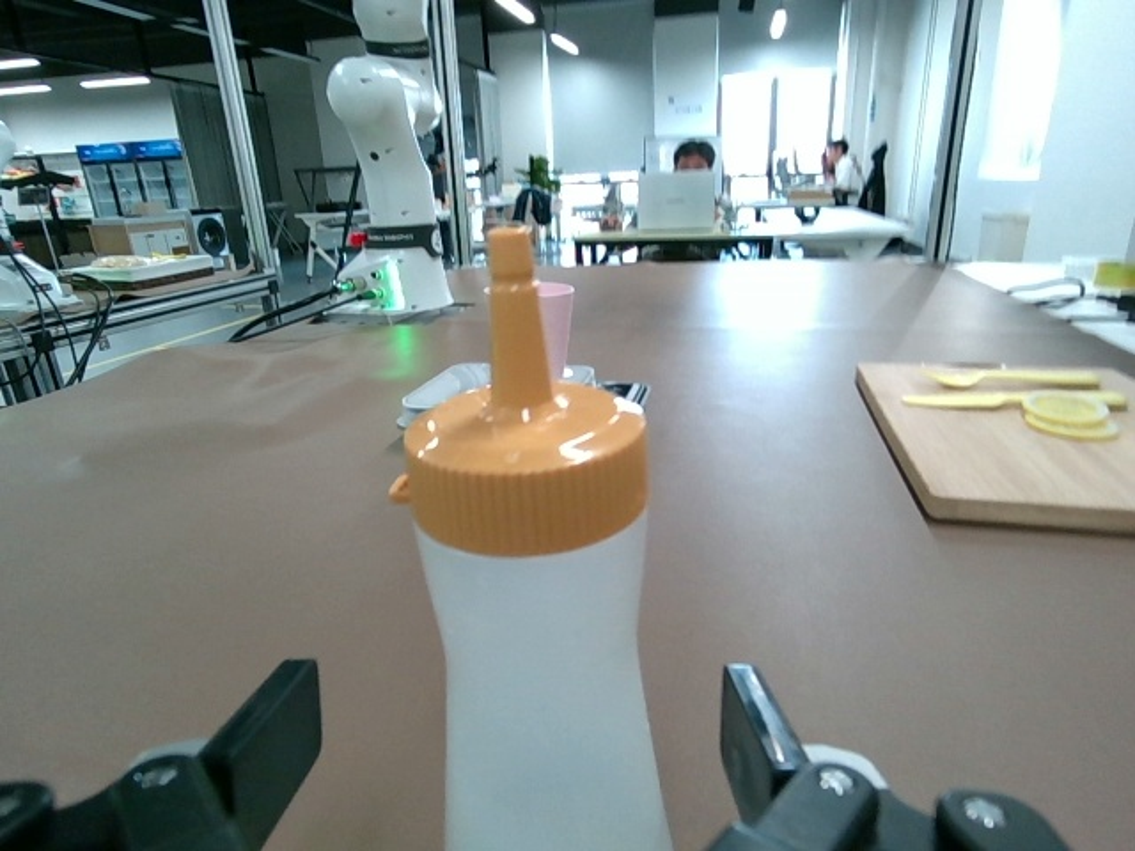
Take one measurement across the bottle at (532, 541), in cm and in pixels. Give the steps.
Actual span ≈ 4.9 cm
Opposite edges: (418, 548), (645, 535)
Apparent span = √((645 − 418)² + (548 − 535)²) = 227 px
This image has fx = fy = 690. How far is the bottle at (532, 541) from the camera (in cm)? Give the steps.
Distance from the camera = focal length × actual span ÷ apparent span = 690 × 4.9 ÷ 227 = 14.9 cm
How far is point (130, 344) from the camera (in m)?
1.559
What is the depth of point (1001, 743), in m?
0.257
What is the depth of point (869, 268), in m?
1.565
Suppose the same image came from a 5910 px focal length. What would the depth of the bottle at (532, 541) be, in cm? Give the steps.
Distance from the camera = focal length × actual span ÷ apparent span = 5910 × 4.9 ÷ 227 = 127.6 cm
